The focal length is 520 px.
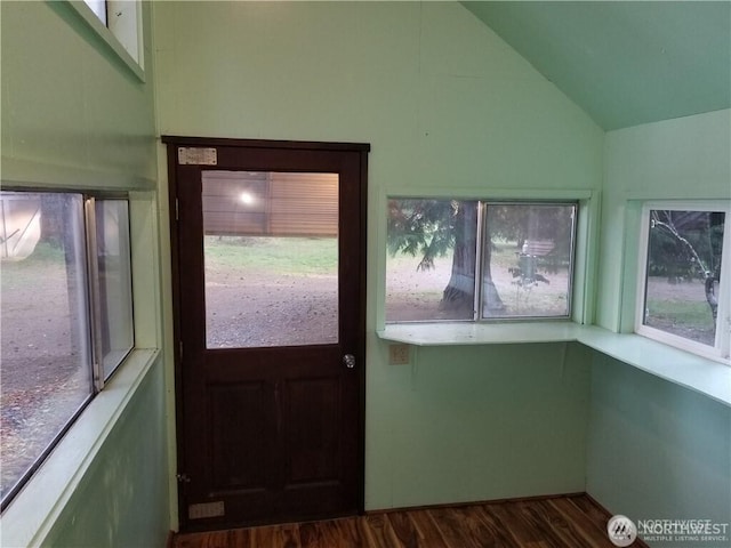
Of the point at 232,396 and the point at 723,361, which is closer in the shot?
the point at 723,361

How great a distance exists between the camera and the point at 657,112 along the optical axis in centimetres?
243

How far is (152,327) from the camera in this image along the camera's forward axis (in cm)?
244

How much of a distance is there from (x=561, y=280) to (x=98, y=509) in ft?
8.36

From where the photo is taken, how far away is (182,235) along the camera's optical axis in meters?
2.57

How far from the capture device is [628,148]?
271cm

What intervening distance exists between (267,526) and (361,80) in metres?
2.40

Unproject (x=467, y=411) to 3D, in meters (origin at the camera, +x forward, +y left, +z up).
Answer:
(2.96, -0.58, -0.78)

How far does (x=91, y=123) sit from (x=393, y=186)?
5.18ft

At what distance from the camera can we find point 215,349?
2.69m

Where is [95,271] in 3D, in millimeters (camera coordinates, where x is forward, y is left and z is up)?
(1813, 935, 10)

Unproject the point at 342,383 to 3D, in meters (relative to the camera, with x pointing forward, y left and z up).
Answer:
(2.83, 0.13, -0.59)

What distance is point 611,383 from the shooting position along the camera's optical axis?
9.56ft

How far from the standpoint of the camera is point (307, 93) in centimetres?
260

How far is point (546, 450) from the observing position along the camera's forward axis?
3082 millimetres

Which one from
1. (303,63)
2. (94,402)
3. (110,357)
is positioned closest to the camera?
(94,402)

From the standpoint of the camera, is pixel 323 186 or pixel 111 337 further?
pixel 323 186

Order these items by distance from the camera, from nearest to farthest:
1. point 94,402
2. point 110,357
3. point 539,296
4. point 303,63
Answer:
point 94,402, point 110,357, point 303,63, point 539,296

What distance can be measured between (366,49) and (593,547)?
2771 millimetres

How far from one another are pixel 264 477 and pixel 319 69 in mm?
2147

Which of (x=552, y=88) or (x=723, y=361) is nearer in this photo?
(x=723, y=361)

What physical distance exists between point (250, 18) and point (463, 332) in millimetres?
1892

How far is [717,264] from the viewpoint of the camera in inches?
92.1
